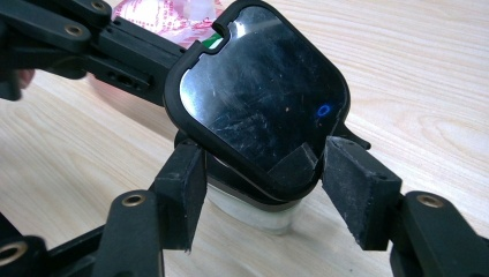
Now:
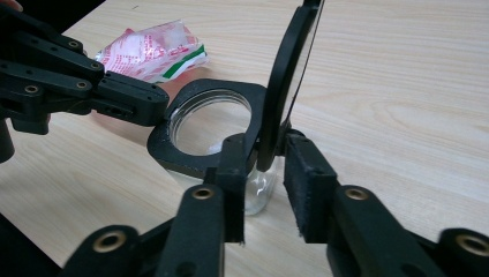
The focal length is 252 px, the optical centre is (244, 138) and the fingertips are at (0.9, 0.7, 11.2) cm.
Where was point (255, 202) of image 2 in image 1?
[282, 223]
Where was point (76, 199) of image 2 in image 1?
[72, 184]
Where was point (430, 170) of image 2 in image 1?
[485, 203]
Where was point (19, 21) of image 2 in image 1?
out of view
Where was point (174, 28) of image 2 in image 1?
out of view
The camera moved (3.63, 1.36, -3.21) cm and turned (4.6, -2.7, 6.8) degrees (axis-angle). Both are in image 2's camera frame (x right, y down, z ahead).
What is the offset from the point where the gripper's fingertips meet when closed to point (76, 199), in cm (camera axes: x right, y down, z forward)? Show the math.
Match in image 1: (72, 184)
Lens distortion: small
Corrected for the turn = (72, 184) rotated by (-4.6, 2.7, -6.8) degrees = (93, 223)
Parallax in y = 223 - 199 = 24 px
Pixels from centre = 223 - 138 = 85 px
Depth = (focal length * move down - pixels from centre * move ahead) / parallax = (252 * 1.36 - 85 * (-3.21)) / 24 = (342.72 - (-272.85)) / 24 = 615.57 / 24 = 25.6 cm
Right of the camera ≈ -17.2 cm
Down from the camera ≈ 6.3 cm
Offset = (right, down, depth) - fingertips = (-17.2, 6.3, 25.6) - (0.9, 0.7, 11.2) = (-18.1, 5.6, 14.4) cm
Between the fingers? no
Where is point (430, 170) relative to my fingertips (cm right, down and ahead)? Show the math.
Match in image 1: (485, 203)
Lens distortion: small
Corrected for the turn = (485, 203) rotated by (-4.6, 2.7, -6.8) degrees = (522, 197)
Parallax in x = 522 - 430 = 92 px
Pixels from centre = 522 - 244 = 278 px
Depth = (focal length * move right - pixels from centre * move ahead) / parallax = (252 * 3.63 - 278 * (-3.21)) / 92 = (914.76 - (-892.38)) / 92 = 1807.14 / 92 = 19.6 cm
Right of the camera ≈ 14.7 cm
Down from the camera ≈ 2.5 cm
Offset = (right, down, depth) - fingertips = (14.7, 2.5, 19.6) - (0.9, 0.7, 11.2) = (13.8, 1.8, 8.4) cm
Between the fingers? no
